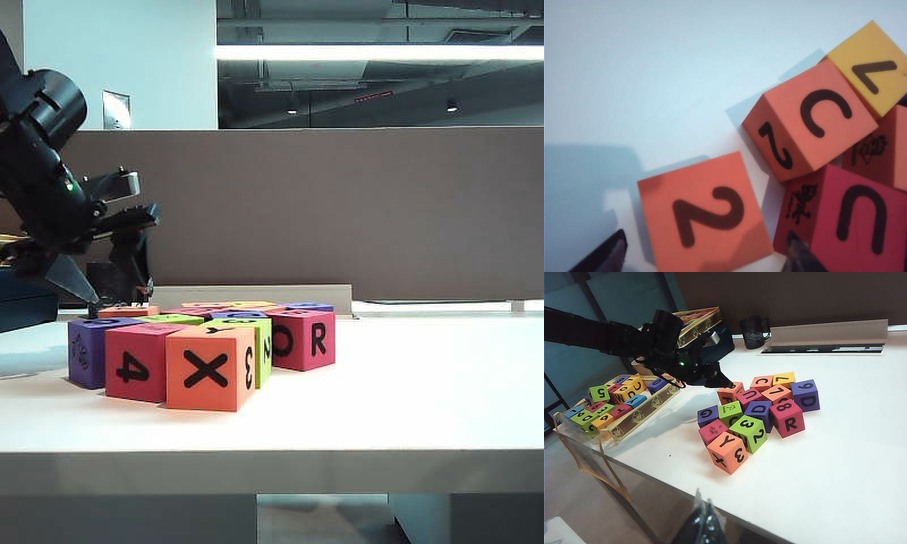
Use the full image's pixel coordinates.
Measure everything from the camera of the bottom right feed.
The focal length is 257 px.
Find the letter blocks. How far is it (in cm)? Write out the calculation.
Pixel: (747, 418)
Endpoints: (740, 418), (762, 444)
Size in the image = √((762 - 740)² + (444 - 418)²) = 34 px
Actual size ≈ 7.0 cm
Depth = focal length × actual size / size in the image = 257 × 7.0 / 34 = 52.9 cm
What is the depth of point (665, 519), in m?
1.330
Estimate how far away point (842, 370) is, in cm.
66.6
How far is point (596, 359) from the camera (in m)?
3.048
